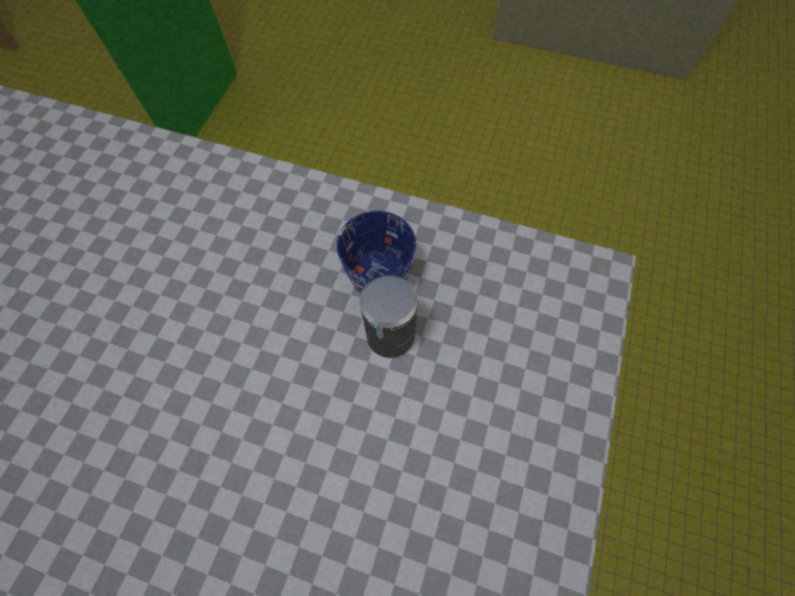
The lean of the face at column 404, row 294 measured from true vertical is 90 deg.
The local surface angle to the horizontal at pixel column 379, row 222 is 84 deg.
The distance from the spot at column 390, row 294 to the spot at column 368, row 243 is 16.5 cm.
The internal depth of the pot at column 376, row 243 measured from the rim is 8.3 cm.
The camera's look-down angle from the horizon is 65 deg.
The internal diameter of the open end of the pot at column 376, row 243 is 9.7 cm.
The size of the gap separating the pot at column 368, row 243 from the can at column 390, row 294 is 1.2 cm.
